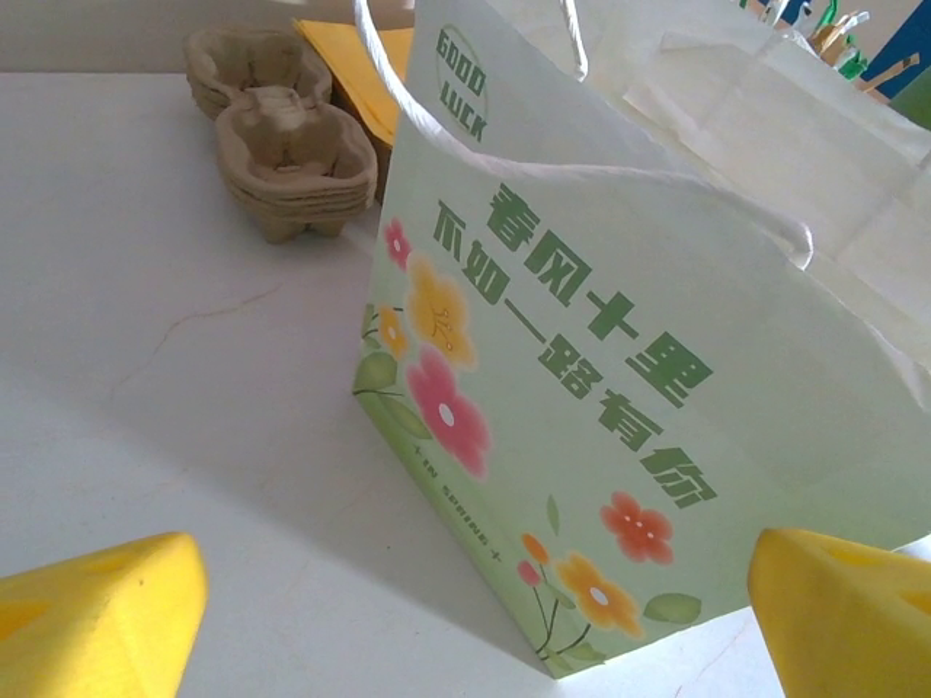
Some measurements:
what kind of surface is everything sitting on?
a white tabletop with faint veining
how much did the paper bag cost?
can't tell from the photo
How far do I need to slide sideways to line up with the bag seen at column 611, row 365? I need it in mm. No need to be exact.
Probably 42 mm right.
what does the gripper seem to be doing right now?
It looks like it's open and approaching the floral paper bag, maybe to grab it or put something in it, but one frame can't confirm which.
